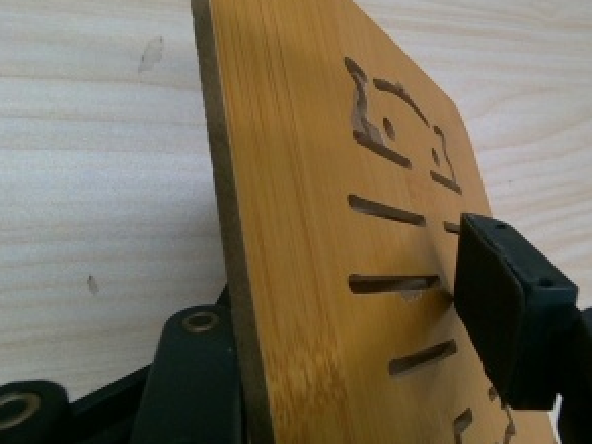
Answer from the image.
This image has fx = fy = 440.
Please tell me the depth of the spot at x=479, y=102 as seen from the camera.
A: 10.8 cm
B: 19.0 cm
Answer:
B
Please tell me the depth of the spot at x=201, y=181 as seen from the camera.
A: 15.0 cm
B: 98.9 cm
C: 28.1 cm
D: 52.7 cm
Answer:
A
Please tell me the depth of the spot at x=106, y=102 as seen from the camera.
A: 8.5 cm
B: 15.1 cm
Answer:
B
Please tell me the depth of the spot at x=540, y=96 as seen from the camera.
A: 12.9 cm
B: 20.0 cm
Answer:
B
